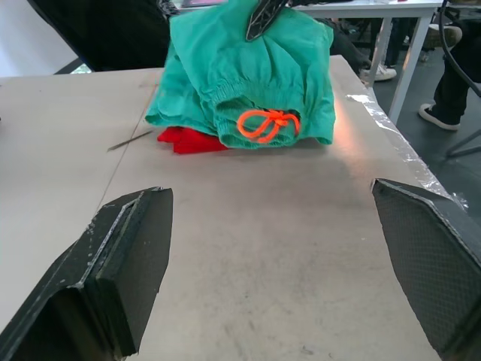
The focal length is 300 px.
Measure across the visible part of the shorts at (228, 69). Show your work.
True span ≈ 21.9 cm
Edge pixels: (168, 55), (333, 95)
Apparent span = √((333 − 168)² + (95 − 55)²) = 170 px
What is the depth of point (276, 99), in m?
0.35
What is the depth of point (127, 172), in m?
0.39
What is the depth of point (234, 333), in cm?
21.9
